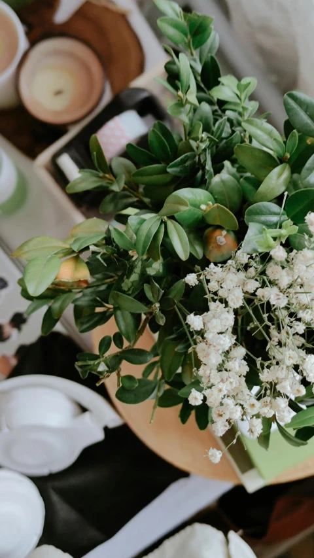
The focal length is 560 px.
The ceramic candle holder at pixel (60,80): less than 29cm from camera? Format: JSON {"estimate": false}
